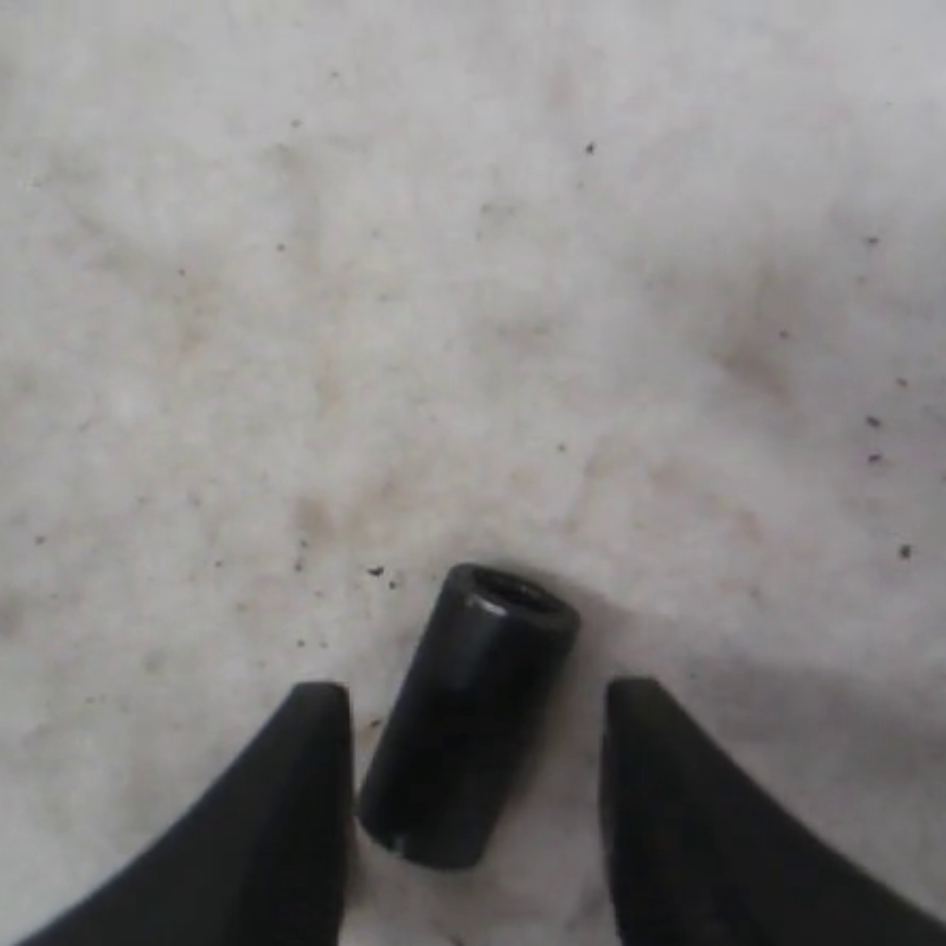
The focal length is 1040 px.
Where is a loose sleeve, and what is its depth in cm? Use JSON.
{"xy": [467, 751], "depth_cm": 12.7}
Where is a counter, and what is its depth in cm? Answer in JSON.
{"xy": [755, 256], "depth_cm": 13.0}
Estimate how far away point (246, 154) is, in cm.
13.8
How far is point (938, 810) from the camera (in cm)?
13.2
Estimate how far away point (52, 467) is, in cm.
14.6
